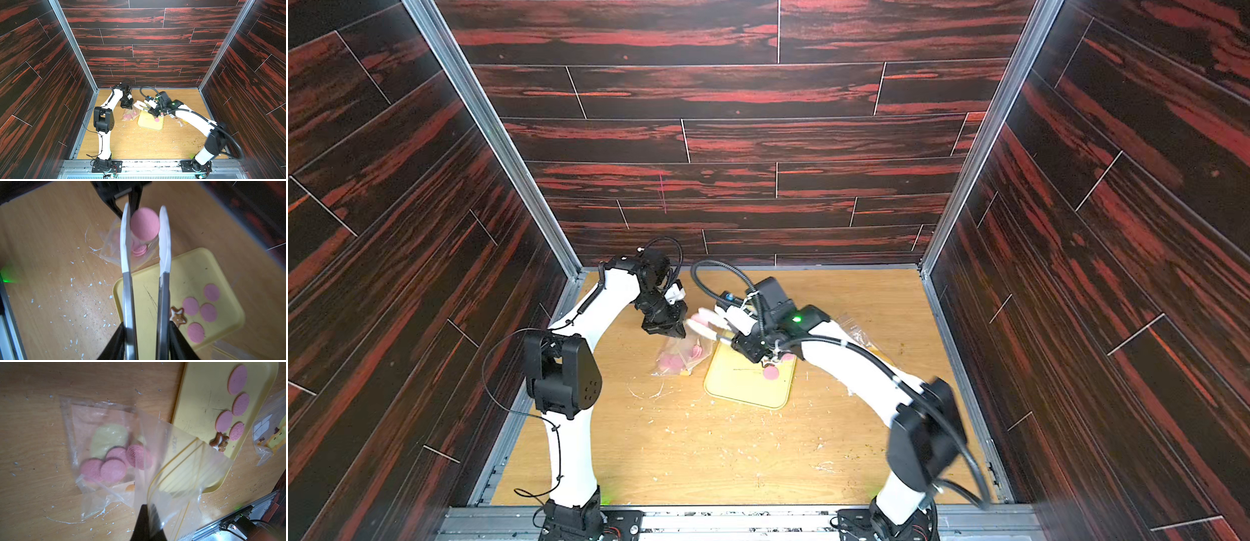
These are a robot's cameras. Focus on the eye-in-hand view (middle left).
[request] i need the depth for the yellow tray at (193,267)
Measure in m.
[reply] 0.297m
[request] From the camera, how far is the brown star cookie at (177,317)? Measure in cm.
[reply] 26.1cm
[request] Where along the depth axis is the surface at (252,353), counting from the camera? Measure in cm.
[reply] 24.5cm
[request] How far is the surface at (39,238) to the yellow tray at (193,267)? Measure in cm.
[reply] 49.2cm
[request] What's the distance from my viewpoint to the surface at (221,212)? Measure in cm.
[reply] 35.1cm
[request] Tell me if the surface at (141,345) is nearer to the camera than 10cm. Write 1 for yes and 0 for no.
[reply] 0
